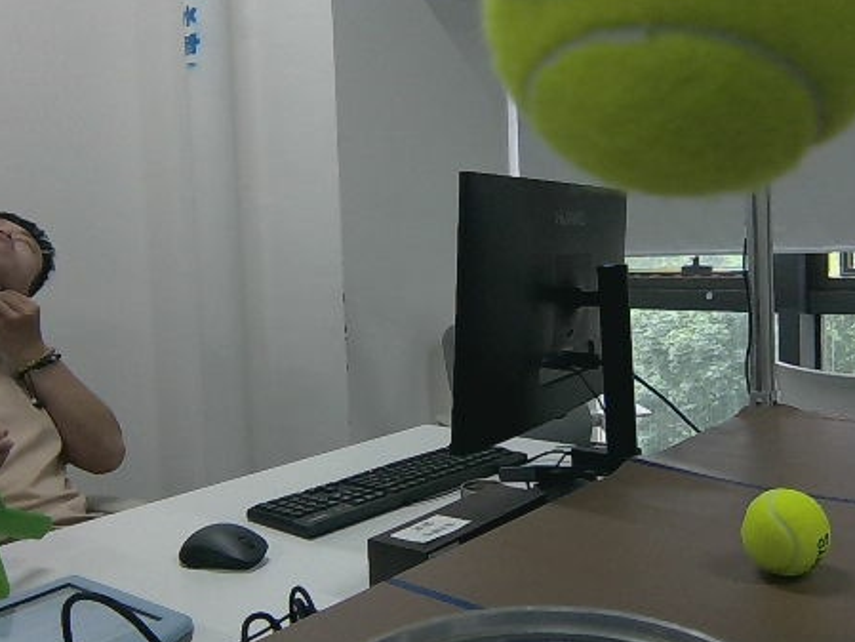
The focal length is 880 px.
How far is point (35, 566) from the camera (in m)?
1.041
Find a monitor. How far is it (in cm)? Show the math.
Pixel: (543, 311)
Endpoints: (544, 181), (544, 423)
Span in the image = 423 - 181 = 242 px
Actual span ≈ 31.2 cm
Depth = focal length * actual span / span in the image = 880 * 31.2 / 242 = 113.5 cm
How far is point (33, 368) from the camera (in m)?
1.431
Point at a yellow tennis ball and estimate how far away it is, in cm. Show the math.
Pixel: (785, 530)
Endpoints: (755, 561), (814, 502)
Span in the image = sqrt((814 - 755)^2 + (561 - 502)^2) = 83 px
Actual span ≈ 6.6 cm
Depth = focal length * actual span / span in the image = 880 * 6.6 / 83 = 70.0 cm
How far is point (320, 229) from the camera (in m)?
2.346
